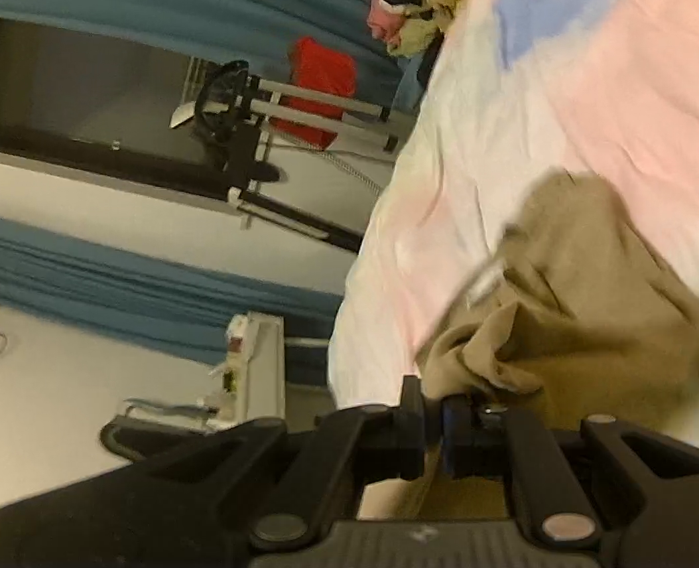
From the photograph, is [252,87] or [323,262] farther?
[323,262]

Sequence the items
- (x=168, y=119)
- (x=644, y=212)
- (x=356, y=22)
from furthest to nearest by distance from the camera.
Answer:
(x=168, y=119)
(x=356, y=22)
(x=644, y=212)

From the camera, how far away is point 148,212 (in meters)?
2.178

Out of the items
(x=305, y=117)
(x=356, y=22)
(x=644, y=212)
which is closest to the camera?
(x=644, y=212)

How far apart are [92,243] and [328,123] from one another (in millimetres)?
1494

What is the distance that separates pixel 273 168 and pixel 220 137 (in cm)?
85.7

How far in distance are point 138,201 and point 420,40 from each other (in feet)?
4.756

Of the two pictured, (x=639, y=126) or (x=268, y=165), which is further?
(x=268, y=165)

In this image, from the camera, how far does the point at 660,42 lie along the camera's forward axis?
0.307 meters

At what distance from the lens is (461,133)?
0.654 metres

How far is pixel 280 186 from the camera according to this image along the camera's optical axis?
2150mm

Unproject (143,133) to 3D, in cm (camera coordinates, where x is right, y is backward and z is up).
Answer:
(-99.1, -211.6, 69.1)

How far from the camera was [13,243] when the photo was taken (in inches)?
82.51

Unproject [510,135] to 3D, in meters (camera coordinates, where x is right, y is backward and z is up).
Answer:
(0.179, -0.523, 0.169)

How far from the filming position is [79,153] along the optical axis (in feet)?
6.921

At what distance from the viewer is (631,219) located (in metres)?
0.323

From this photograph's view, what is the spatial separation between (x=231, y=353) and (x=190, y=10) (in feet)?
4.857

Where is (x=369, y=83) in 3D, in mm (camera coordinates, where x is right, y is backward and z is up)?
(58, -1759, 752)

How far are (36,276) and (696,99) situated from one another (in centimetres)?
267.2

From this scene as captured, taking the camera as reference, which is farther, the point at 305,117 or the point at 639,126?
the point at 305,117

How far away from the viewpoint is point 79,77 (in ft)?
6.219

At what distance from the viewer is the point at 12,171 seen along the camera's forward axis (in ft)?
6.492

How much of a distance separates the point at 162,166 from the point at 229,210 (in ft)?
1.342
